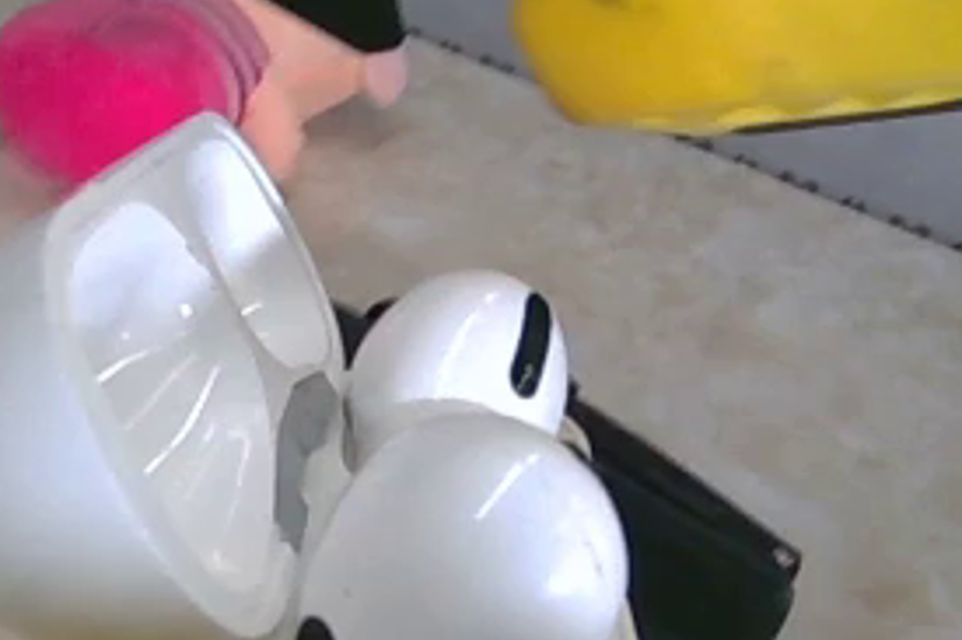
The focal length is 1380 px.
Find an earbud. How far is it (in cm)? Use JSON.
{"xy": [460, 592], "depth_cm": 6.2}
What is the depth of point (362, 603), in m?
0.064
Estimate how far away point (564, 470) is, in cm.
6.5
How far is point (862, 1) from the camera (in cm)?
15.1
